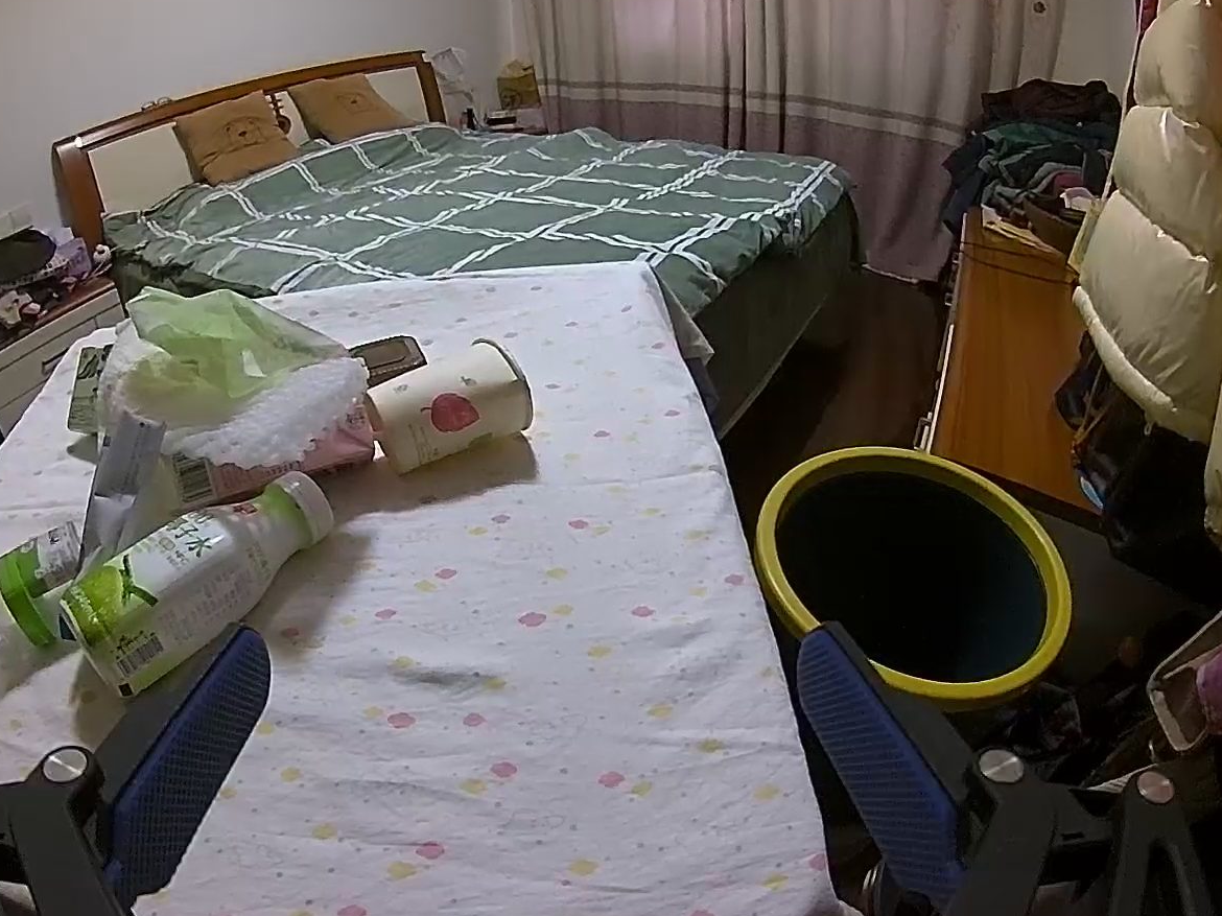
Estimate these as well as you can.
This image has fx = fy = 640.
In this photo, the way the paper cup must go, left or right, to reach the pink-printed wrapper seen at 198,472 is left.
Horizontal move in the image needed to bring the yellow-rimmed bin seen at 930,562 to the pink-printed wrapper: left.
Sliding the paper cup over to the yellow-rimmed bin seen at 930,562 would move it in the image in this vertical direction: down.
